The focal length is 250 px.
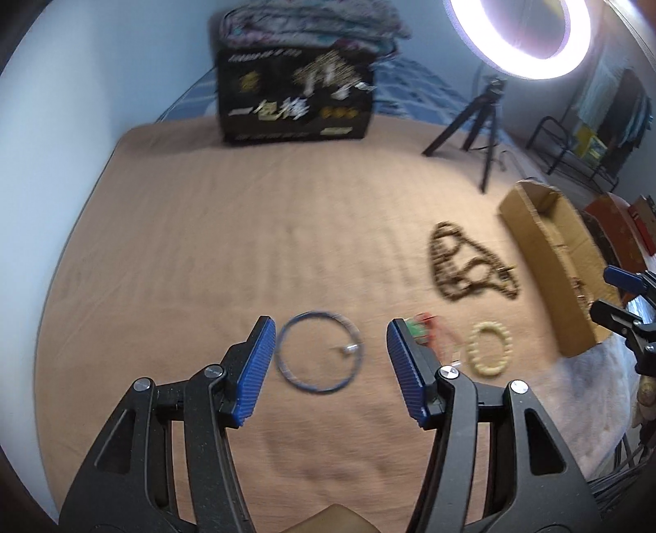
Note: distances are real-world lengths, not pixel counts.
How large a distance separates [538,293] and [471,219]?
0.146 metres

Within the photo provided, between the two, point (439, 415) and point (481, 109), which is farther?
point (481, 109)

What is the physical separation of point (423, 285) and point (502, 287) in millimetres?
112

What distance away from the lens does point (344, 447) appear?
15.6 centimetres

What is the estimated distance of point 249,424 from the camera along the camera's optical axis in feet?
0.520

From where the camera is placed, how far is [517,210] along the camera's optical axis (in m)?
0.280

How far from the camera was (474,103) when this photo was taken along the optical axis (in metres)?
0.298

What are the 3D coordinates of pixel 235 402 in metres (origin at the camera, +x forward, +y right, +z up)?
(0.065, -0.029, -0.045)

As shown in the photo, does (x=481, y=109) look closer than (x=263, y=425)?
No

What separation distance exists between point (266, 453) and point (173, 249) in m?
0.217

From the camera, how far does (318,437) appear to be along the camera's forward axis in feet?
0.523

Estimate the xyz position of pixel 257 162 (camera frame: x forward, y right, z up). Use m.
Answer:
(0.325, -0.100, 0.135)

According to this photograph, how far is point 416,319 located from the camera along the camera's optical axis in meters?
0.223

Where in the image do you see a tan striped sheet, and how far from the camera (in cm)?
[205,254], 23.5 cm

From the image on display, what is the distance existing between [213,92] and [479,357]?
0.795m

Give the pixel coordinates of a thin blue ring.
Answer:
(320, 353)

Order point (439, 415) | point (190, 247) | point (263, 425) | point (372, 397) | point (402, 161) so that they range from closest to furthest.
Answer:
point (439, 415), point (263, 425), point (372, 397), point (190, 247), point (402, 161)

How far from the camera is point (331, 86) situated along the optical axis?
30.9cm

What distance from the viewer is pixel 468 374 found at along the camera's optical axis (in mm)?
194
